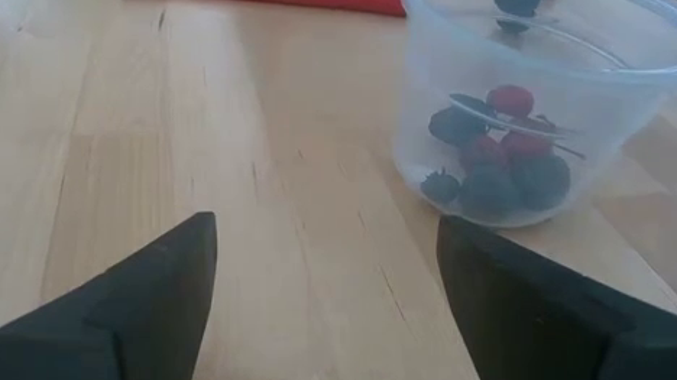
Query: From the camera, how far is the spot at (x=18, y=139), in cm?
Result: 21.0 centimetres
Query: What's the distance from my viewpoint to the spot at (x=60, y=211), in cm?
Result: 18.5 centimetres
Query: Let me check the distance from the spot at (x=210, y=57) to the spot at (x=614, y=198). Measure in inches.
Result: 9.3 inches
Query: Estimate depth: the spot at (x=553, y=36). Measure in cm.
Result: 23.4 centimetres
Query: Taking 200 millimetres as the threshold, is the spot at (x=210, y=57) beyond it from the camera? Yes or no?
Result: yes
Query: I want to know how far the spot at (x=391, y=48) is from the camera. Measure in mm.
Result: 326 millimetres
